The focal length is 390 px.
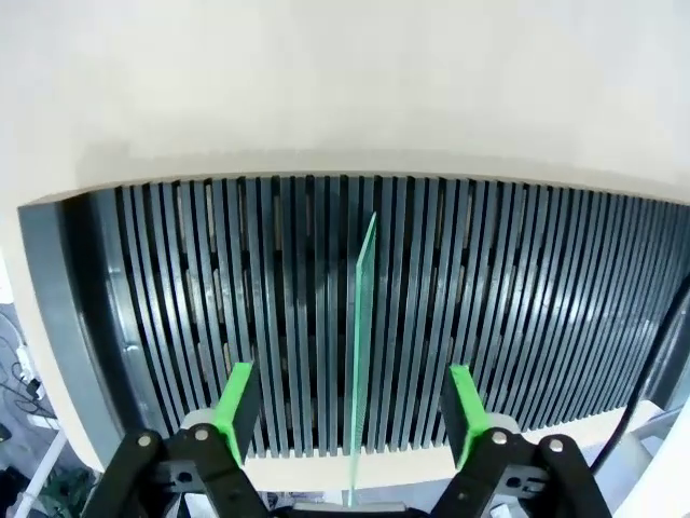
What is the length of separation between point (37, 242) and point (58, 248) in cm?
1.4

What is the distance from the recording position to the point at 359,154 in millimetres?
194

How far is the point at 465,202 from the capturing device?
18.3 centimetres

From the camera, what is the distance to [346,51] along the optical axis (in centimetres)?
17.4

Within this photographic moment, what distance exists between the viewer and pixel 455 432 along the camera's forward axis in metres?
0.12

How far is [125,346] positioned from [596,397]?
1.107ft

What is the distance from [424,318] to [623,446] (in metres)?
0.65

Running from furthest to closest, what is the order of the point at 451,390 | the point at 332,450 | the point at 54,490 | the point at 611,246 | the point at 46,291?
the point at 54,490
the point at 332,450
the point at 611,246
the point at 46,291
the point at 451,390

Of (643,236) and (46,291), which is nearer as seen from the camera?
(46,291)

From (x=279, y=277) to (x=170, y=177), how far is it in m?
0.08

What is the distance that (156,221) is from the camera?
17.2 centimetres

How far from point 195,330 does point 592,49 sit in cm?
29.4

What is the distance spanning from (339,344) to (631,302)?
0.21 meters

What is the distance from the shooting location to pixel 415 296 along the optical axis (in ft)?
0.65

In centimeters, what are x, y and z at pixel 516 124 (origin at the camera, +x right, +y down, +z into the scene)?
(9.8, -8.2, 19.4)

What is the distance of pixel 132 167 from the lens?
7.21 inches

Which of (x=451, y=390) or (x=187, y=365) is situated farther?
(x=187, y=365)

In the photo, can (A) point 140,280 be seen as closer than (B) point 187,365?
Yes

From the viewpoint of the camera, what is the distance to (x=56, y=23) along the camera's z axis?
0.14 meters

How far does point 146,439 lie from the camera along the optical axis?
8.9cm

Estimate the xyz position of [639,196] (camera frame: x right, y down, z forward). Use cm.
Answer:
(19.0, -4.7, 19.4)

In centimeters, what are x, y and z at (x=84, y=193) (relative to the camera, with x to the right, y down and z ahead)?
(-12.7, -3.7, 15.6)

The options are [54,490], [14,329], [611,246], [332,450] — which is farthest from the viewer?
[54,490]
